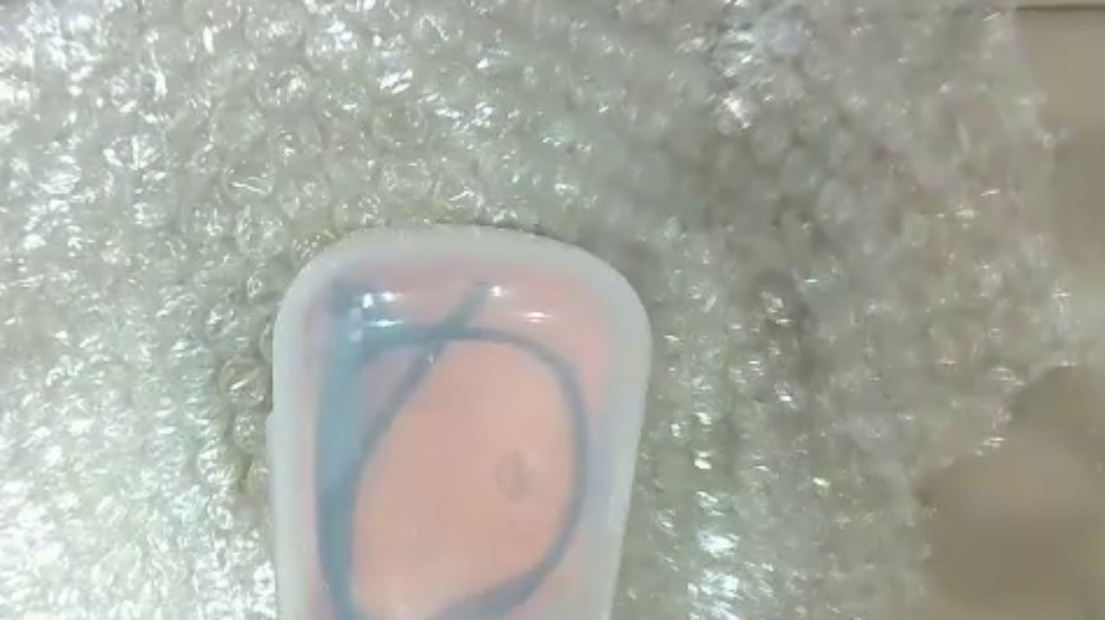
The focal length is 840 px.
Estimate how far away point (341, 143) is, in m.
0.13
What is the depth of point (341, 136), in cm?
13.3
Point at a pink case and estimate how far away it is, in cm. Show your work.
Pixel: (451, 565)
Opposite edges: (278, 580), (611, 602)
Span in pixels = √((611 − 278)² + (602 − 580)²) = 334 px
True span ≈ 6.1 cm
Distance from the camera = focal length × true span ÷ span in pixels = 840 × 6.1 ÷ 334 = 15.3 cm
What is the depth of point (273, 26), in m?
0.12
